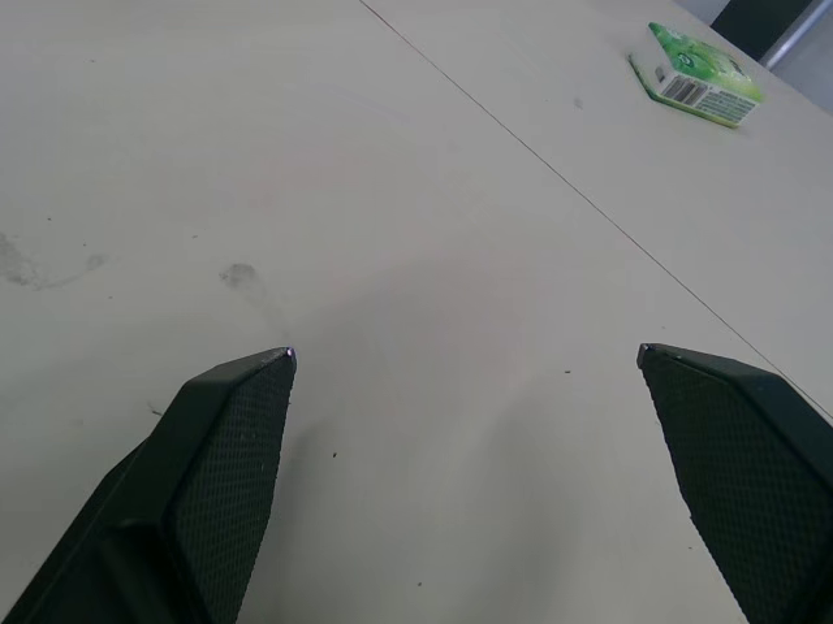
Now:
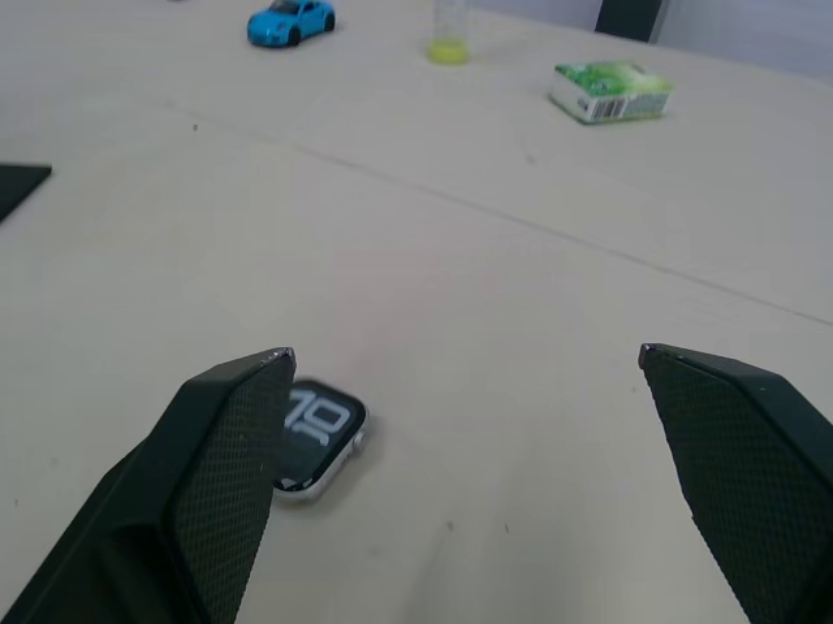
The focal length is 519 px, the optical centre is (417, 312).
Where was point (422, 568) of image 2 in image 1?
hidden
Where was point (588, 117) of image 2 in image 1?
[659, 92]
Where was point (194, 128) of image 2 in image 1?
out of view
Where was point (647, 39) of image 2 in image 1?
[758, 58]
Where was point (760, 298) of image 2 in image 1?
[751, 341]
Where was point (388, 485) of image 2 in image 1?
[233, 351]
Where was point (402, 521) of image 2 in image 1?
hidden
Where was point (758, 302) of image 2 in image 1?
[747, 343]
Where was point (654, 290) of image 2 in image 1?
[643, 284]
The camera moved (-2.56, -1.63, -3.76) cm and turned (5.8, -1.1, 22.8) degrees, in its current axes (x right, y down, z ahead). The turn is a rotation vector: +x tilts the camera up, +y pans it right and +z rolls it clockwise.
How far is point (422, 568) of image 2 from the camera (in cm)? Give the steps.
Same point in image 1: hidden, so can't triangulate
Estimated depth ≈ 15.0 cm
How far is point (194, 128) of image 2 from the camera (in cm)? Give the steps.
Same point in image 1: out of view, so can't triangulate
Estimated depth ≈ 34.5 cm
